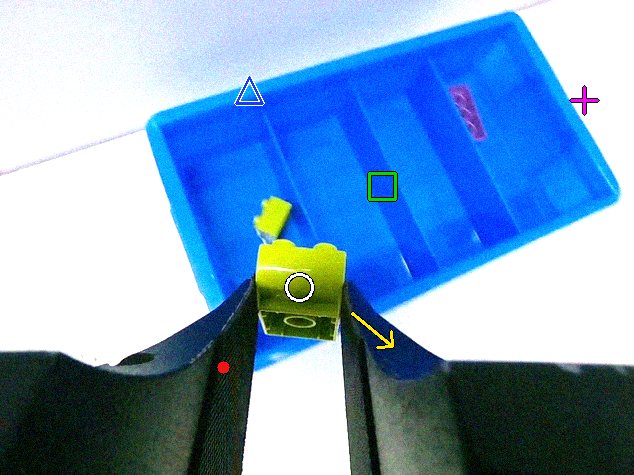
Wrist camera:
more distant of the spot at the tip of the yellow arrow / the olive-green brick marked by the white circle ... the olive-green brick marked by the white circle
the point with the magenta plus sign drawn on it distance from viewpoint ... 0.448 m
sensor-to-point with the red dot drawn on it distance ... 0.088 m
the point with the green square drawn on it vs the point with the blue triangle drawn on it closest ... the point with the blue triangle drawn on it
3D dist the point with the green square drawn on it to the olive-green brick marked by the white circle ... 0.231 m
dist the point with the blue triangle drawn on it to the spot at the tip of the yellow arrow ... 0.264 m
